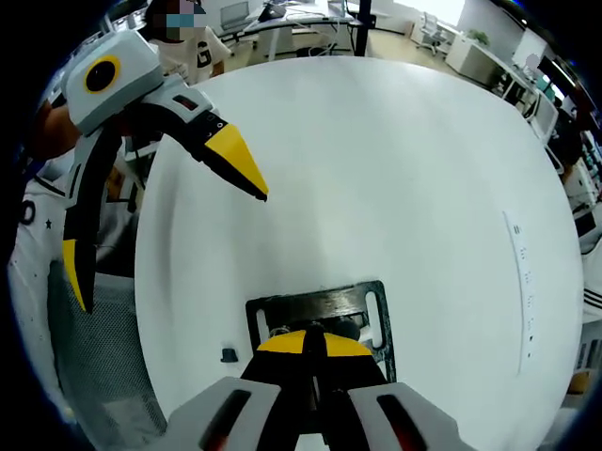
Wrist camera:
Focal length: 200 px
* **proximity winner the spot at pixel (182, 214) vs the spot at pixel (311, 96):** The spot at pixel (182, 214)
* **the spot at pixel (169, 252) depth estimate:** 20.8 cm
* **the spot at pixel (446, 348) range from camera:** 16.6 cm
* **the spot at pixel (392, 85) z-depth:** 29.4 cm
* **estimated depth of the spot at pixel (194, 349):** 17.4 cm
